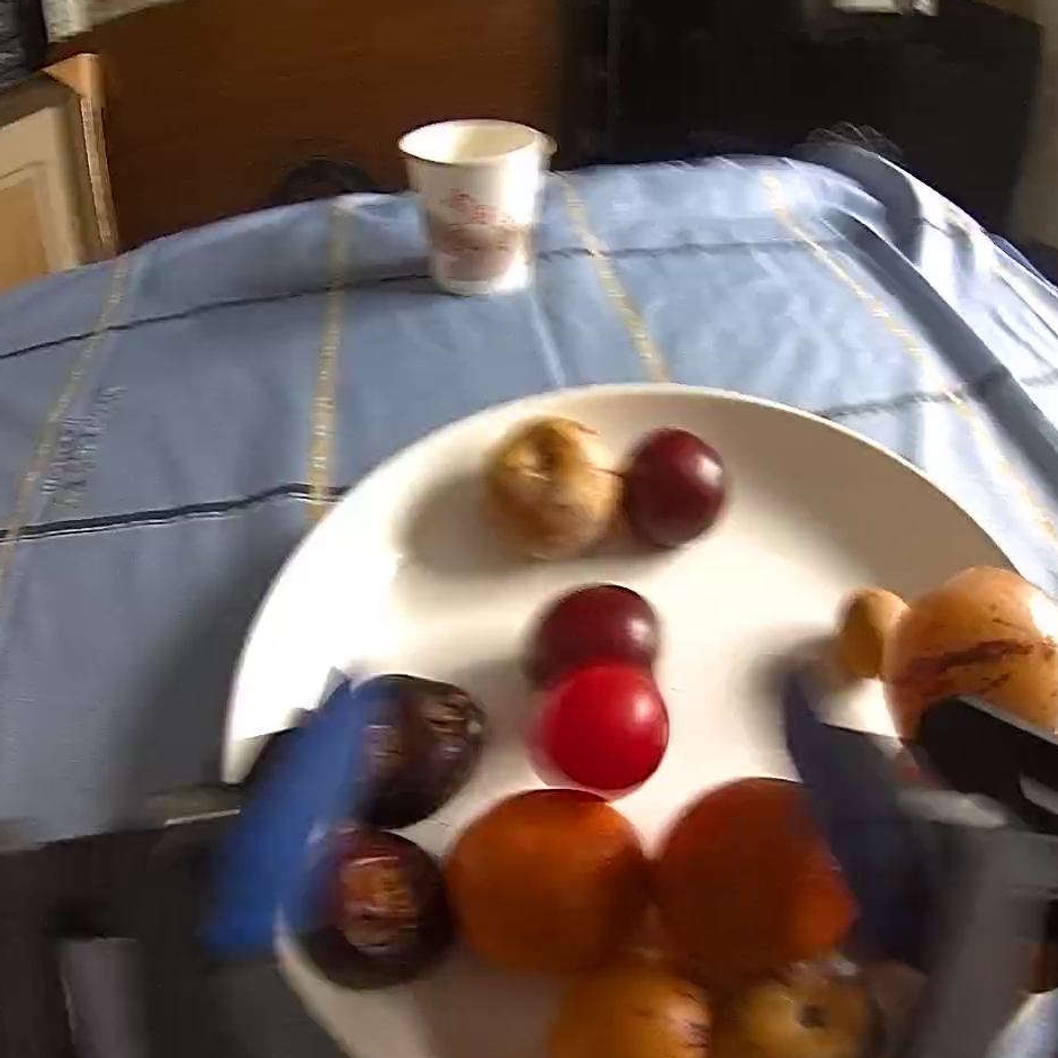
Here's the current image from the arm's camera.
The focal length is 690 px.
Someone ordered these by distance from the lens, farthest first: the orange fruit seen at x=550, y=875, then the paper cup seen at x=475, y=173. Is that correct or wrong?
Wrong.
If the camera were focused on the paper cup seen at x=475, y=173, would switching to the orange fruit seen at x=550, y=875 mean focusing nearer?
Yes.
If the camera panned left, would the blue cloth seen at x=37, y=539's distance from the centre of the view grow?
No.
